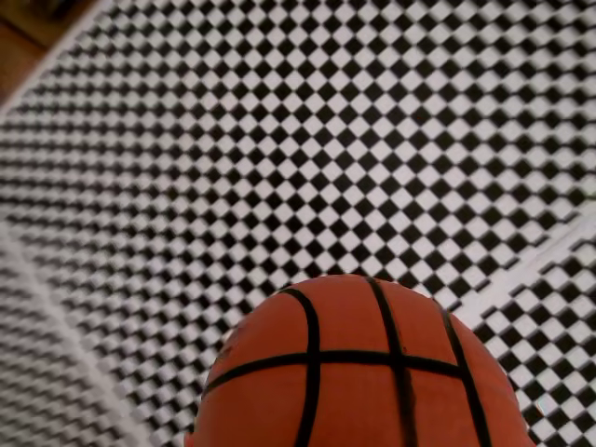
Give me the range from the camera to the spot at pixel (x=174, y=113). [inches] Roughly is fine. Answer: 6 inches.
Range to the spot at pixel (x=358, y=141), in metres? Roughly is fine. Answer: 0.14 metres.
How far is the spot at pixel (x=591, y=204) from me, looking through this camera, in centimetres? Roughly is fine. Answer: 13 centimetres.
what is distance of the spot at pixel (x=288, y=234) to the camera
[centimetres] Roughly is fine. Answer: 14 centimetres.
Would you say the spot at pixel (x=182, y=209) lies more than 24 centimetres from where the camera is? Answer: Nope.
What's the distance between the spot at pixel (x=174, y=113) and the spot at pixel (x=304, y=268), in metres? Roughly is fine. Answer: 0.09 metres.
